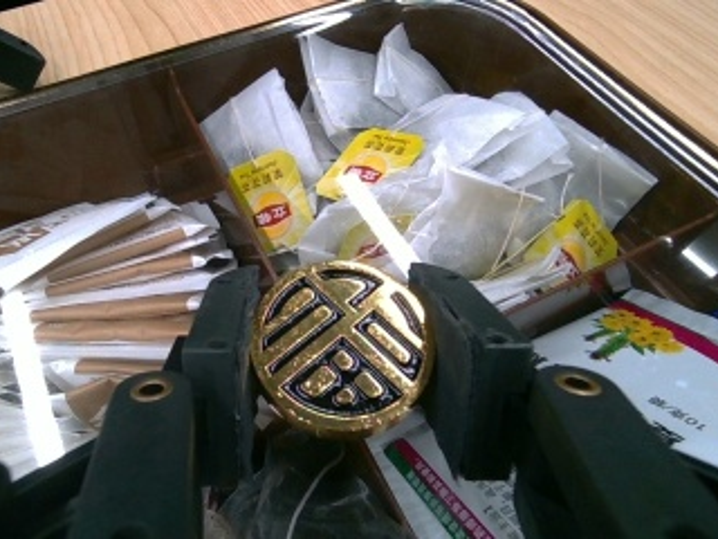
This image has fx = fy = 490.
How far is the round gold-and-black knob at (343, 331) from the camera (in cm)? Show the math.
True size ≈ 3.1 cm
Edges: (343, 261), (343, 432)
Size in pixels = 432 − 261 = 171 px
Distance from the camera = focal length × true size ÷ size in pixels = 490 × 3.1 ÷ 171 = 8.9 cm
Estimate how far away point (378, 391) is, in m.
0.08
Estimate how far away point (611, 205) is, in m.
0.16
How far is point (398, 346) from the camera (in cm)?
8.5
